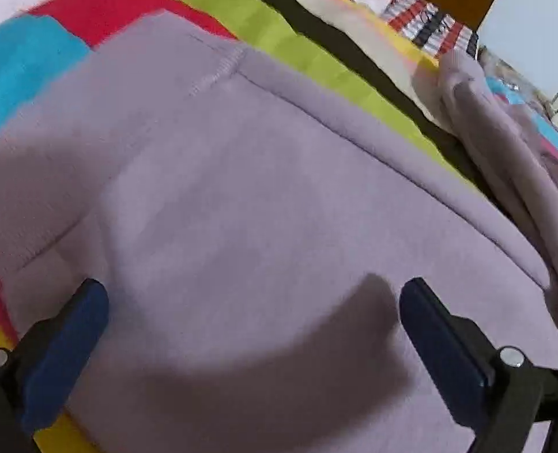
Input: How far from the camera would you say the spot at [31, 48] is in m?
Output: 0.142 metres
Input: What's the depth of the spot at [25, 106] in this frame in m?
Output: 0.120 metres
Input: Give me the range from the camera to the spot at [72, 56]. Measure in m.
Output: 0.143 metres
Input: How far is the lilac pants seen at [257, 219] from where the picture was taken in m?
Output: 0.120 metres
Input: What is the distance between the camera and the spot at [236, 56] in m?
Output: 0.149 metres
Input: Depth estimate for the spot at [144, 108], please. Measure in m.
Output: 0.128 metres
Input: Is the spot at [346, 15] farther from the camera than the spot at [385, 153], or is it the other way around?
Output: the spot at [346, 15]
